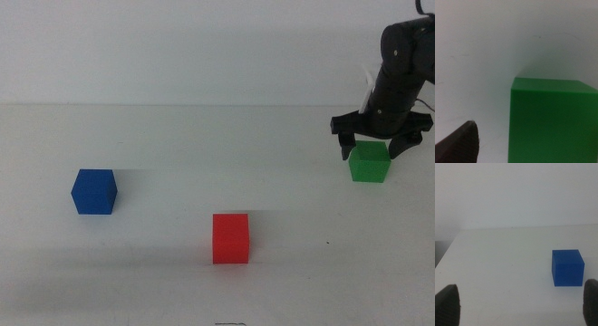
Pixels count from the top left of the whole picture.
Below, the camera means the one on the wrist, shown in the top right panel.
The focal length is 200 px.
sideways and up-down fingertip shift to the green cube located at (556, 120) (mm) = 9 to the right, 11 up
the green cube located at (556, 120) distance from lens (mm) = 113
